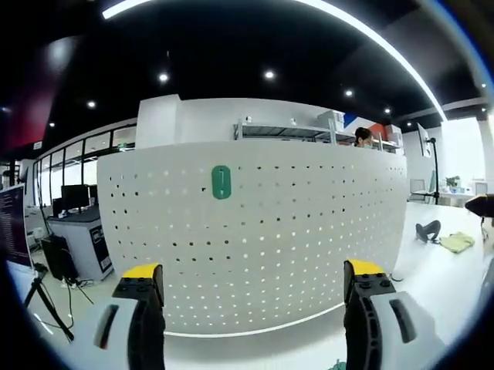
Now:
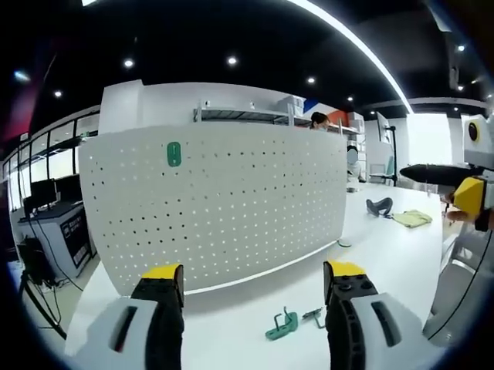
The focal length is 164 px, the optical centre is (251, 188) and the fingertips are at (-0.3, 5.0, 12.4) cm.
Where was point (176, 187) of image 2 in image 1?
[217, 217]
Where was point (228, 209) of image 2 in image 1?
[276, 239]
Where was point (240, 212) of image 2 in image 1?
[289, 242]
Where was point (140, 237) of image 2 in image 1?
[172, 266]
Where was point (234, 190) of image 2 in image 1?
[281, 216]
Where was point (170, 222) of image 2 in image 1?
[209, 255]
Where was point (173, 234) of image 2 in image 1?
[212, 268]
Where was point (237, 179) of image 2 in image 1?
[285, 204]
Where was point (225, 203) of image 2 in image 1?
[273, 232]
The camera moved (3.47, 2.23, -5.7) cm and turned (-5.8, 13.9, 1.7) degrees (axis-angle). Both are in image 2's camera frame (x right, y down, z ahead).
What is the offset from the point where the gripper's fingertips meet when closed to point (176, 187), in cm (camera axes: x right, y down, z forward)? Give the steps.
Same point in image 1: (217, 217)
Lens distortion: small
Corrected for the turn = (217, 217) rotated by (5.8, -13.9, -1.7) degrees = (174, 203)
Disparity in y = 203 − 187 = 16 px
Pixels from centre = 203 − 188 = 15 px
Depth = (focal length × move down − pixels from centre × move ahead) ÷ disparity = (164 × 2.23 − 15 × (-5.7)) ÷ 16 = (365.72 − (-85.5)) ÷ 16 = 451.22 ÷ 16 = 28.2 cm
Right of the camera ≈ -13.9 cm
Down from the camera ≈ -0.2 cm
Offset = (right, down, depth) − fingertips = (-13.9, -0.2, 28.2) − (-0.3, 5.0, 12.4) = (-13.6, -5.2, 15.8) cm
Between the fingers? no
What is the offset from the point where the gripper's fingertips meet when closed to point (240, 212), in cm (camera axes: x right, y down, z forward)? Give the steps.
Same point in image 1: (289, 242)
Lens distortion: too large to triangulate
Depth by eye ≈ 33.6 cm
Right of the camera = (x − centre x) × depth ÷ focal length = (240 − 251) × 33.6 ÷ 164 = -2.3 cm
Down from the camera = (y − centre y) × depth ÷ focal length = (212 − 188) × 33.6 ÷ 164 = 4.9 cm
Offset = (right, down, depth) − fingertips = (-2.3, 4.9, 33.6) − (-0.3, 5.0, 12.4) = (-2.0, -0.1, 21.2) cm
Between the fingers? no
